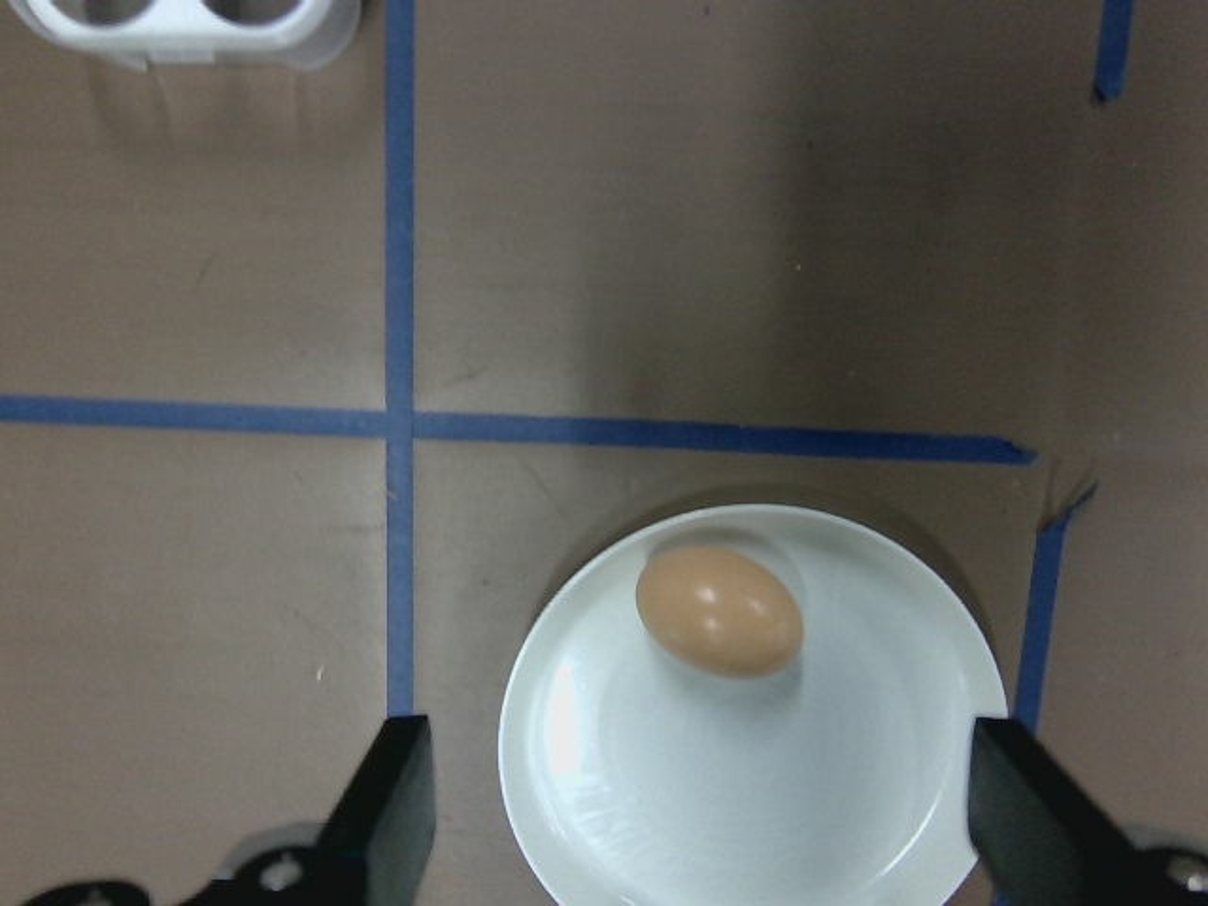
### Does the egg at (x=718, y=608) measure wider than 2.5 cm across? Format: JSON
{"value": true}

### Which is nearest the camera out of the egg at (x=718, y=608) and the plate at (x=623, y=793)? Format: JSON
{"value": "egg"}

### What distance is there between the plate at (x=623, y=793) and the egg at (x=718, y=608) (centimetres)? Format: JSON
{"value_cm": 9.5}

